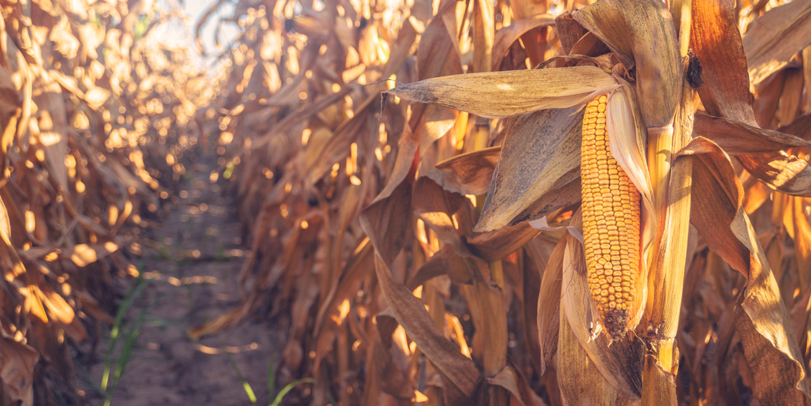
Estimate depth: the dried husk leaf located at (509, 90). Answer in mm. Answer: 473 millimeters
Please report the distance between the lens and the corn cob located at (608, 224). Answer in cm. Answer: 43.8 centimeters
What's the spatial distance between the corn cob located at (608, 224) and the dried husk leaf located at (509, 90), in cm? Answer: 13.3 centimeters
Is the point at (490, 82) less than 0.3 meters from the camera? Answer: nope
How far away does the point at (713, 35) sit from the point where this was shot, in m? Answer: 0.488 meters
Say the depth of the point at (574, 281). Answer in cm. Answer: 48.0 centimeters
